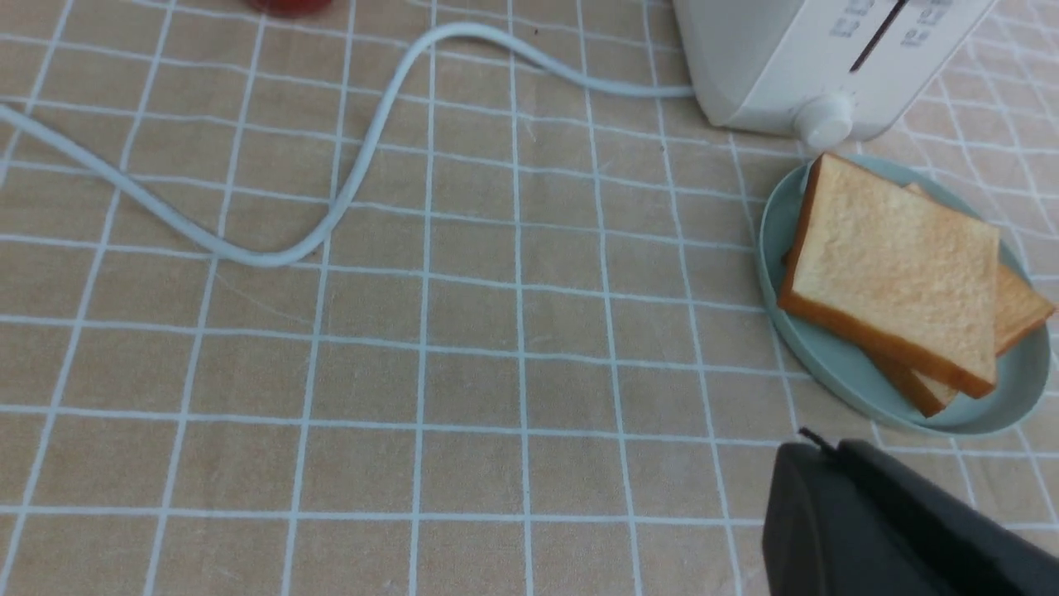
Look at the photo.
Prompt: Suppose a sheet of paper hides the photo's right half. Would most of the teal plate at (836,362) be hidden?
(A) no (B) yes
Response: (B) yes

Prompt: Does the toast at (903,303) fall inside the right half of the frame?
(A) no (B) yes
Response: (B) yes

Prompt: In an unaltered print of this photo, which half, left or right, should you tell a friend to check for the toast at (903,303)?
(A) right (B) left
Response: (A) right

Prompt: If you faced the camera, which of your ears, right or left, would be farther from the teal plate at (836,362)?
(A) right (B) left
Response: (A) right

